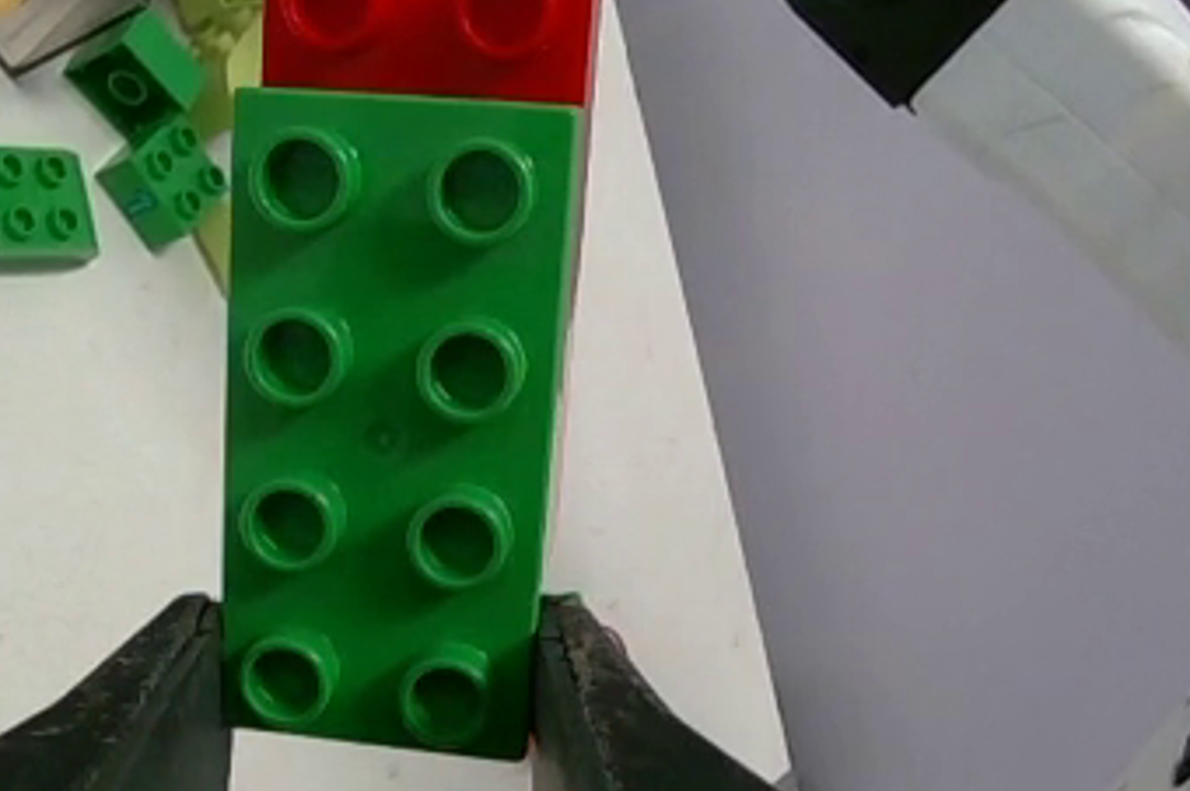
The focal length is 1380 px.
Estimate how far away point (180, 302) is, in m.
0.478
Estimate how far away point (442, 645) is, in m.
0.133
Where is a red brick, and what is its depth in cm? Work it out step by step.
Location: (432, 8)
Endpoints: (267, 1), (592, 17)
Span in the image = √((592 − 267)² + (17 − 1)²) = 325 px
Actual span ≈ 3.0 cm
Distance = focal length × actual span / span in the image = 1380 × 3.0 / 325 = 12.7 cm
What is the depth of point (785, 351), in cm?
80.8
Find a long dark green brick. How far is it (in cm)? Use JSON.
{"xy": [393, 414], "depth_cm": 13.0}
